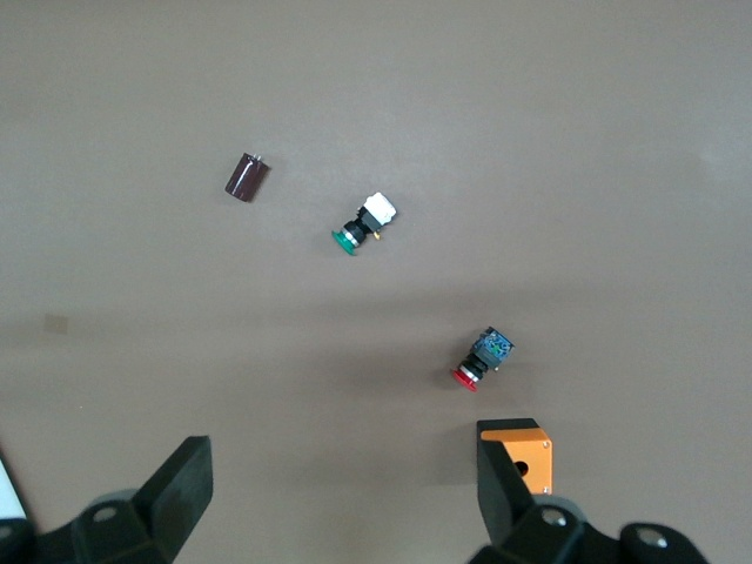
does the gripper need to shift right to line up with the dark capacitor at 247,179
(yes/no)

no

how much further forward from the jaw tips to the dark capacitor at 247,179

approx. 0.392 m

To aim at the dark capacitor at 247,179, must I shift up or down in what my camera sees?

up

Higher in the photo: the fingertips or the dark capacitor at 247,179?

the dark capacitor at 247,179

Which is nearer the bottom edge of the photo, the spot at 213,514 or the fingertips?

the spot at 213,514

